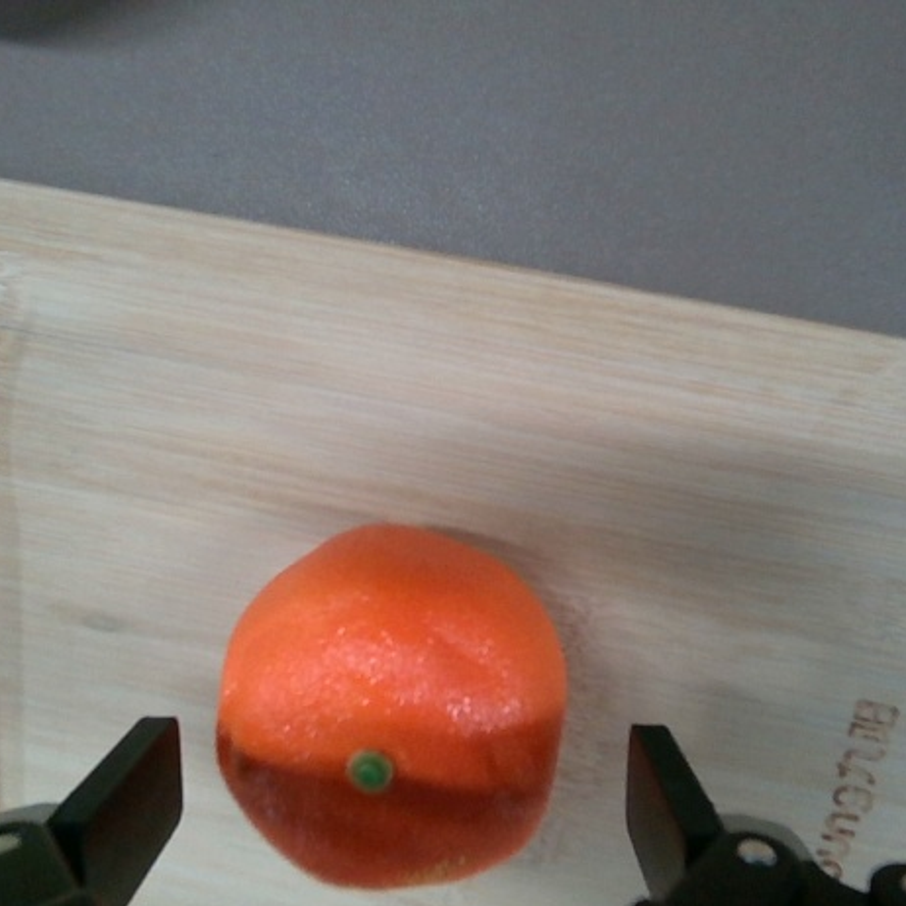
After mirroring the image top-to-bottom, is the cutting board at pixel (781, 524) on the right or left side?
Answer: right
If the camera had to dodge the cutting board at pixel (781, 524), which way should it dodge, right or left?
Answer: left
